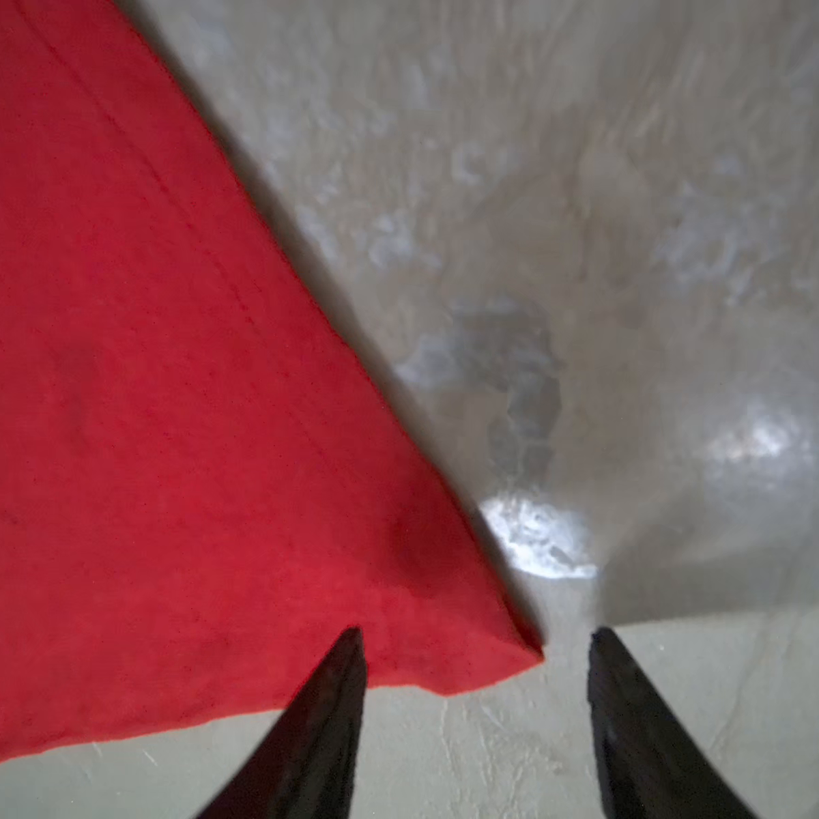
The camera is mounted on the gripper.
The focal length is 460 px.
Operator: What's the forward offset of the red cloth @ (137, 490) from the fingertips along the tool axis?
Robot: 3.4 centimeters.
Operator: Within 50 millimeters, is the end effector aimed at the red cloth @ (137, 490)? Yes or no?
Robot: No.
